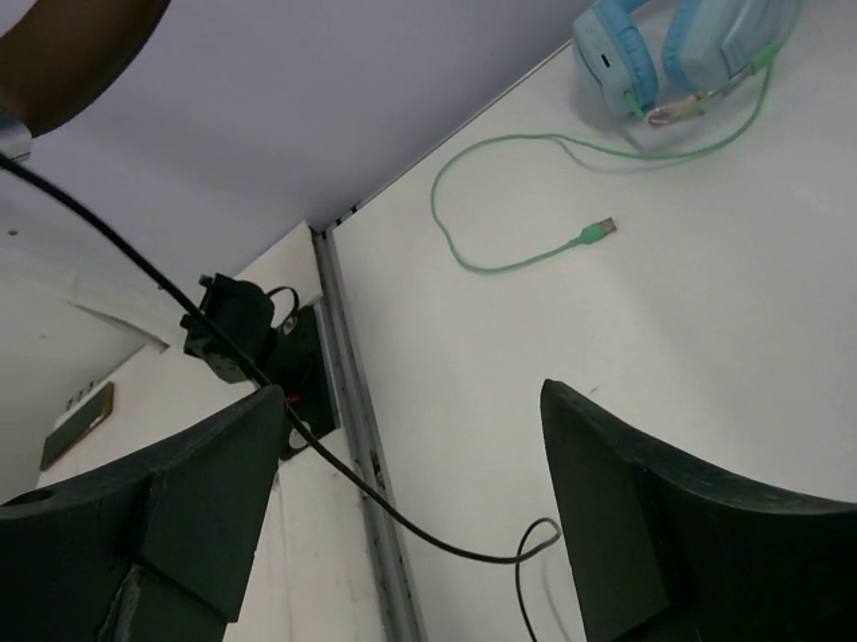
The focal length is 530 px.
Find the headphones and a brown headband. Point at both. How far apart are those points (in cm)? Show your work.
Headphones: at (721, 40), depth: about 41.5 cm
Brown headband: at (70, 47), depth: about 17.9 cm
Difference across the image: about 37.7 cm
Depth difference = 41.5 - 17.9 = 23.6 cm
Straight-line distance = sqrt(difference across the image^2 + depth difference^2) = sqrt(37.7^2 + 23.6^2) = 44.5 cm
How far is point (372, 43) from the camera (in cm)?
65.4
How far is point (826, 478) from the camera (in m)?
0.287
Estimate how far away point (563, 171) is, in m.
0.534
